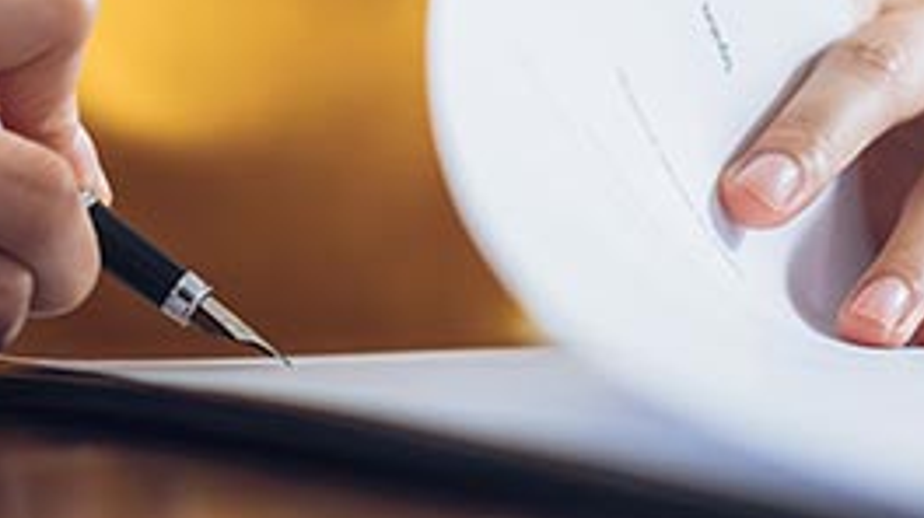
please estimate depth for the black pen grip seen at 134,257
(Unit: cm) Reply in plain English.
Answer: The black pen grip seen at 134,257 sits 58.7cm from the camera.
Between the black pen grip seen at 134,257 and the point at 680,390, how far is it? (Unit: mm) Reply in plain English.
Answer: The real-world distance between the point at 680,390 and the black pen grip seen at 134,257 is approximately 149mm.
